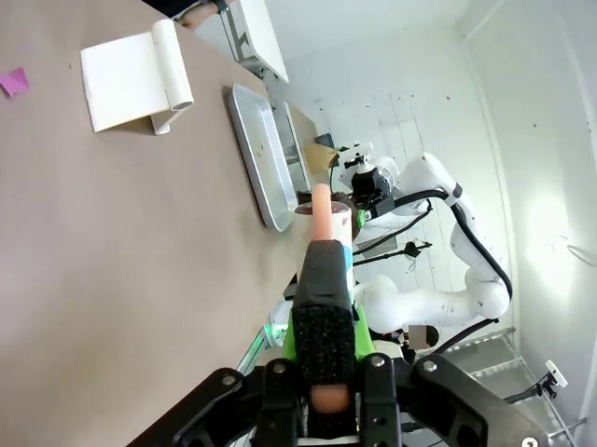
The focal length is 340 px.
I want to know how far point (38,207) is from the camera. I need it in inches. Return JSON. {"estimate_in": 8.4}
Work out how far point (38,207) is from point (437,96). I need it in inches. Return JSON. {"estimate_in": 160.1}
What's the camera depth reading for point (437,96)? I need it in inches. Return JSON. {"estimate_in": 137.1}
